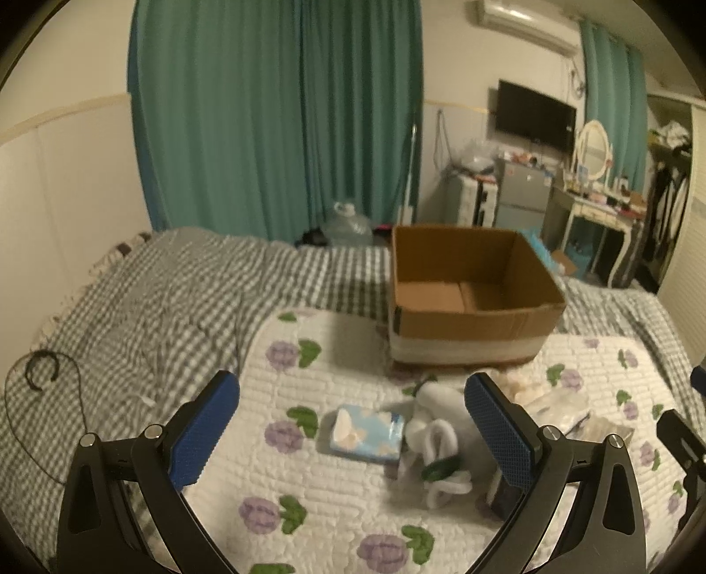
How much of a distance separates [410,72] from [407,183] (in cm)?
93.1

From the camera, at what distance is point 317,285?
475mm

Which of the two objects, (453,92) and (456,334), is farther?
(453,92)

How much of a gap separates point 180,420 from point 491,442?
108 millimetres

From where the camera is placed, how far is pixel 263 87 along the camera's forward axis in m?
1.161

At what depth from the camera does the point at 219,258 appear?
0.556 metres

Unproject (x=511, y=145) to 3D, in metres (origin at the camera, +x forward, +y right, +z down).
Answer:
(1.561, 1.216, -1.146)

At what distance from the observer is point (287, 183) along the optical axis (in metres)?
1.753

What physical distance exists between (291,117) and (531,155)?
1753 millimetres

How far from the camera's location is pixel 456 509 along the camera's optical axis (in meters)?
0.191

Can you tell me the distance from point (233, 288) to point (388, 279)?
0.278 metres

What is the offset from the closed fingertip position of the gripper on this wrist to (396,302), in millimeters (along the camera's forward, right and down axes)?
(145, 48, -29)

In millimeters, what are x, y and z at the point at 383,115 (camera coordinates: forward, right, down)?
(1737, 254, -1386)

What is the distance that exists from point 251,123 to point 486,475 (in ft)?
5.272

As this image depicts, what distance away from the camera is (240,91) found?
3.247ft

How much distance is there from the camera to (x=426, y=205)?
2.029m

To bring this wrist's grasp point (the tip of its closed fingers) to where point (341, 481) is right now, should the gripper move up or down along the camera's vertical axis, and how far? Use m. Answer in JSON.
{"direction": "down", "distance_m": 0.154}

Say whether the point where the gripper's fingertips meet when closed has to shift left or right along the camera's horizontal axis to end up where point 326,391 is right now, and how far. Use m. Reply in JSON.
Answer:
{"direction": "left", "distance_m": 0.028}

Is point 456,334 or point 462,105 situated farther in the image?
point 462,105

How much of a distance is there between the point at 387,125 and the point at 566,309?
75.92 inches

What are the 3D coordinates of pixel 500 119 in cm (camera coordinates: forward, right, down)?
(144.6, 109.2, -128.4)

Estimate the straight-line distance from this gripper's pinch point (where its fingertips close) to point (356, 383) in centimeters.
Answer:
20.1

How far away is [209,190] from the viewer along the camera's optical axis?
1.009 metres

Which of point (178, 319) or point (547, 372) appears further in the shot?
point (178, 319)

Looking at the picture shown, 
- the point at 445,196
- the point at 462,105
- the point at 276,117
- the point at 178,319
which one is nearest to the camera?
the point at 178,319

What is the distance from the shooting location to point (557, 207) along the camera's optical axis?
1583 millimetres

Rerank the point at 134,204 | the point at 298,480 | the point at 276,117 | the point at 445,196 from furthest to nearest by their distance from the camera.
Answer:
the point at 445,196 > the point at 276,117 > the point at 134,204 > the point at 298,480
